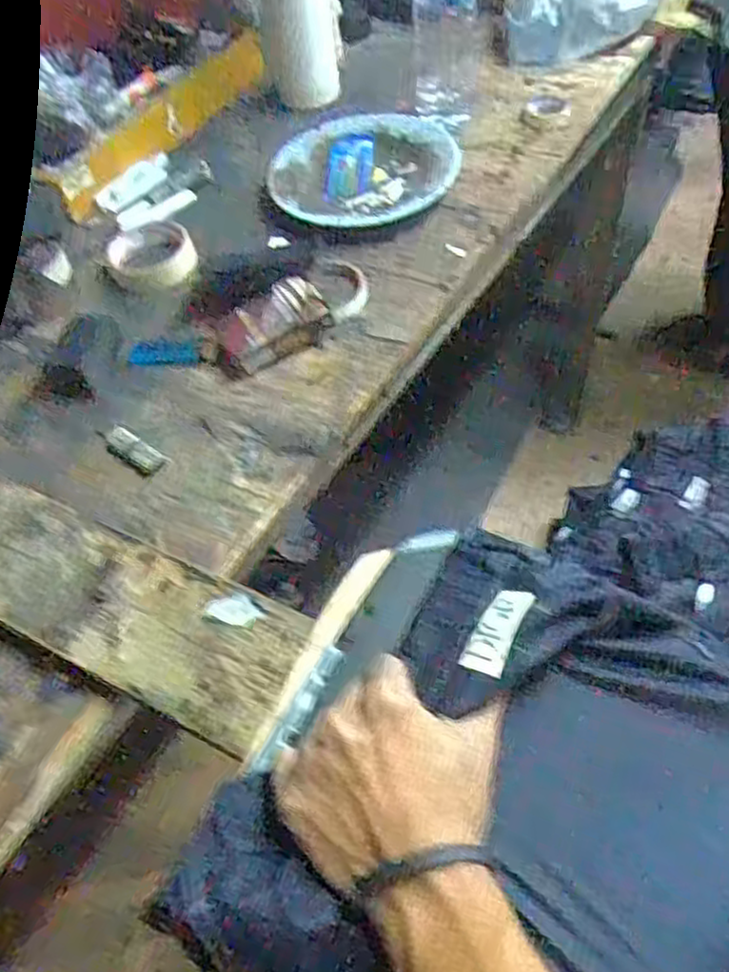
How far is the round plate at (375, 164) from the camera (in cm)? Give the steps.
Edges: (265, 176), (461, 168)
True size: about 20.3 cm
Size in the image = sqrt((461 - 265)^2 + (176 - 168)^2) = 196 px
Focal length: about 740 px
Depth = focal length * true size / size in the image = 740 * 20.3 / 196 = 76.6 cm
